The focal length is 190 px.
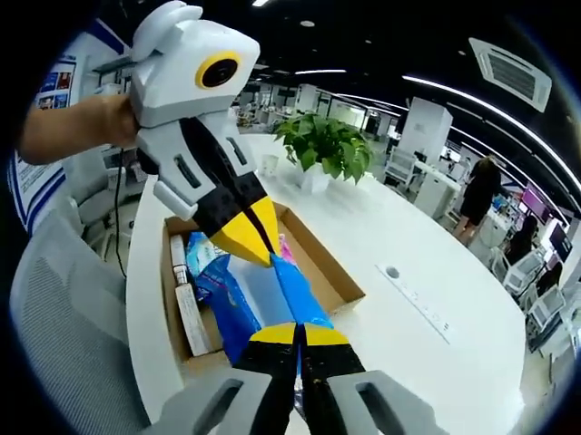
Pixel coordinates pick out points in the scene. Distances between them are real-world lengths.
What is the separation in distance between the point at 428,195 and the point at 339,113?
4626 mm

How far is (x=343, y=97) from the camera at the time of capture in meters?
5.24

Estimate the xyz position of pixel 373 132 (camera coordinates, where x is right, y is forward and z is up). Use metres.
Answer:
(2.401, 5.227, 3.234)

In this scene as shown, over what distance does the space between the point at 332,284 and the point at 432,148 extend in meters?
5.52

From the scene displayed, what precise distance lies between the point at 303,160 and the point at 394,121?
238.21 inches

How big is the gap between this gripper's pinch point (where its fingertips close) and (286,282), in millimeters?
29

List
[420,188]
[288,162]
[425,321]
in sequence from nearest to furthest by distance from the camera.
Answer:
[425,321] < [288,162] < [420,188]

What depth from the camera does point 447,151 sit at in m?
4.18

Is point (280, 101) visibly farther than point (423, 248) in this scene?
Yes

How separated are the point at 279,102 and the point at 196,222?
7.21 meters

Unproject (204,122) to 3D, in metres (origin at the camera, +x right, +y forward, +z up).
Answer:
(-0.068, 0.111, 0.081)

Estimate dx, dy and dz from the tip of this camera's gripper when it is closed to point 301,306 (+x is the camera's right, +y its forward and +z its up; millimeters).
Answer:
(-9, 1, 3)

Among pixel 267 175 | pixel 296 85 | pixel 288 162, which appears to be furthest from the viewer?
pixel 296 85

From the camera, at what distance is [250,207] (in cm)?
12.9

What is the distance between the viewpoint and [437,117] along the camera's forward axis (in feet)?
11.25

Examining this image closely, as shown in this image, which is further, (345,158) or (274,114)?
(274,114)

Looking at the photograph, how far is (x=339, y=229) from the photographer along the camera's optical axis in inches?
22.38

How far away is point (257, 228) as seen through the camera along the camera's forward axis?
0.14 metres

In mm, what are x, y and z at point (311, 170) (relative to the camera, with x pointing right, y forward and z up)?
(48, 678, 229)

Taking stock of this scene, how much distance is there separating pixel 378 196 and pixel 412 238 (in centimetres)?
32.1

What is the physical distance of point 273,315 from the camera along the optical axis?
0.417 ft

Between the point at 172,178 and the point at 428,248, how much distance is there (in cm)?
75.0

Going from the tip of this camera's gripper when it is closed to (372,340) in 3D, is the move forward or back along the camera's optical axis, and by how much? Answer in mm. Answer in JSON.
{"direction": "forward", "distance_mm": 171}

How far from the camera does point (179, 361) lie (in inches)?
8.04

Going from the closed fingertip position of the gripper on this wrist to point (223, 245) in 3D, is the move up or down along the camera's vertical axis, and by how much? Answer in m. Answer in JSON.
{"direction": "up", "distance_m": 0.048}

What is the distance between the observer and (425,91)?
3033 millimetres

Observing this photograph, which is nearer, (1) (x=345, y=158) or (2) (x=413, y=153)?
(1) (x=345, y=158)
